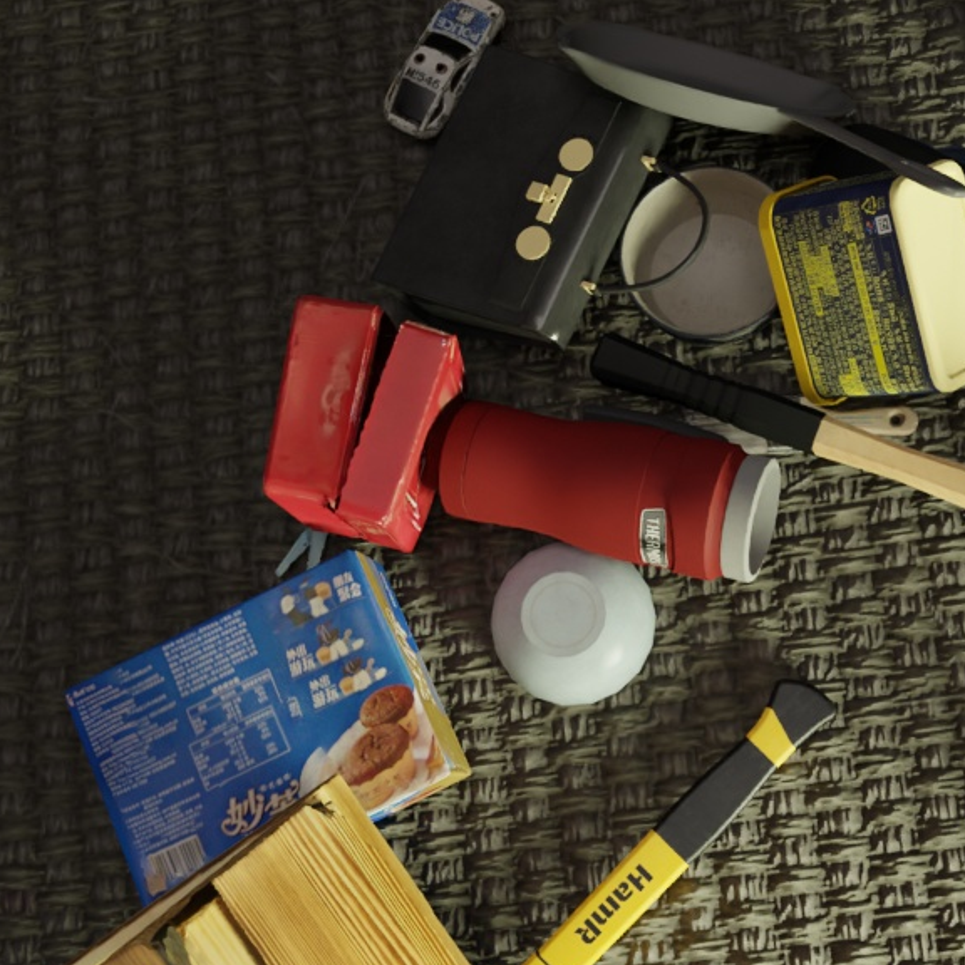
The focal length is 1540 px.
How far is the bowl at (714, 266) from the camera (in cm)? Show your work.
Edge pixels: (699, 167), (699, 341)
Actual size ≈ 11.3 cm
Size in pixels = 341 − 167 = 174 px
Distance = focal length × actual size ÷ size in pixels = 1540 × 11.3 ÷ 174 = 100.0 cm
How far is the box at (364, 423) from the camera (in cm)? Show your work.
Edge pixels: (379, 307), (324, 533)
Actual size ≈ 14.2 cm
Size in pixels = √((379 − 324)² + (533 − 307)²) = 233 px
Distance = focal length × actual size ÷ size in pixels = 1540 × 14.2 ÷ 233 = 93.9 cm
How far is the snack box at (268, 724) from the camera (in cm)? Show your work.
Edge pixels: (104, 800), (424, 662)
Actual size ≈ 21.8 cm
Size in pixels = √((424 − 104)² + (800 − 662)²) = 348 px
Distance = focal length × actual size ÷ size in pixels = 1540 × 21.8 ÷ 348 = 96.5 cm
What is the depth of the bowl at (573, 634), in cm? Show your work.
Edge pixels: (491, 624), (655, 624)
Actual size ≈ 10.4 cm
Size in pixels = 655 − 491 = 164 px
Distance = focal length × actual size ÷ size in pixels = 1540 × 10.4 ÷ 164 = 97.7 cm
